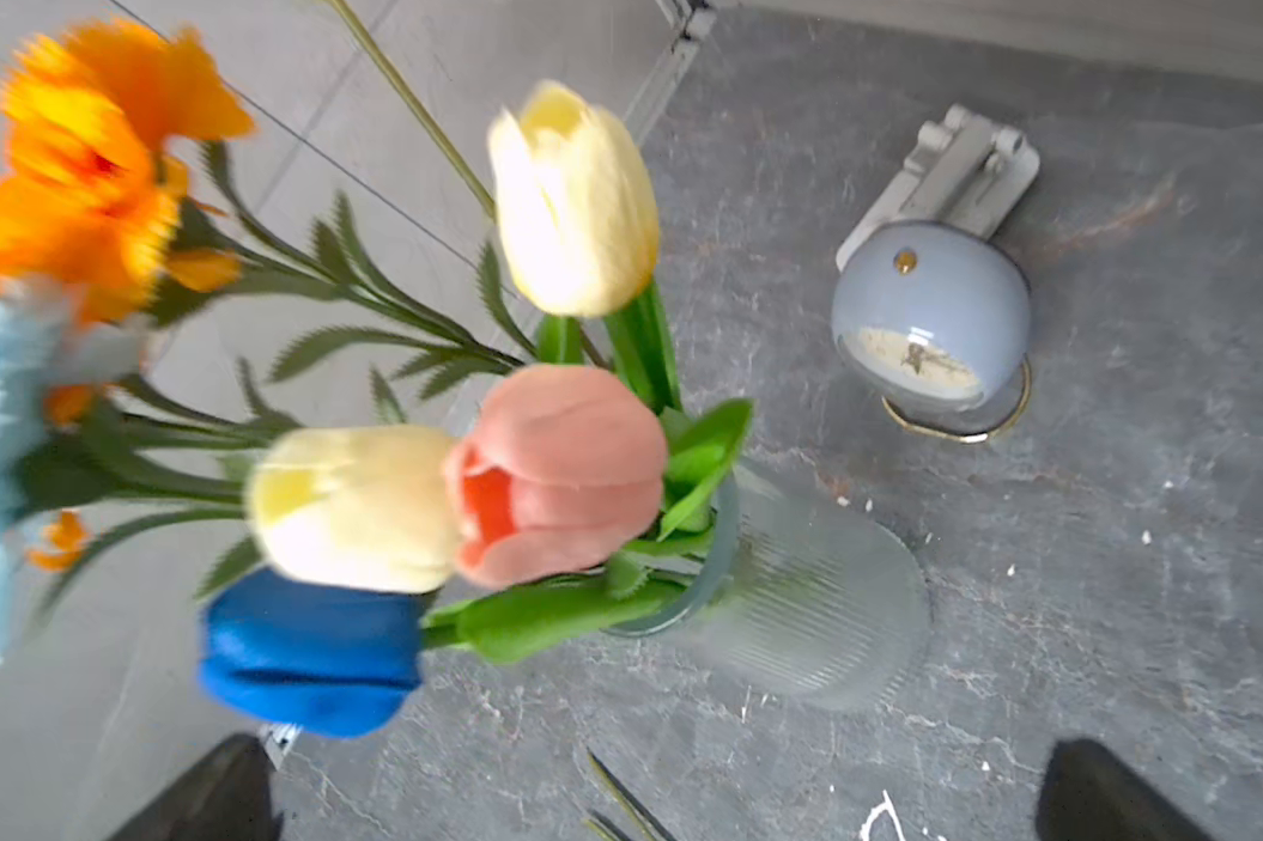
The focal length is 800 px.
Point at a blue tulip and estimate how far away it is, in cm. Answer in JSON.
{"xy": [310, 653], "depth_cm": 15.7}
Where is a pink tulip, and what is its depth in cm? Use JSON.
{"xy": [558, 464], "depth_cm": 13.1}
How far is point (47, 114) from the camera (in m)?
0.16
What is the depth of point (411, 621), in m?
0.17
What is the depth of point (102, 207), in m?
0.16
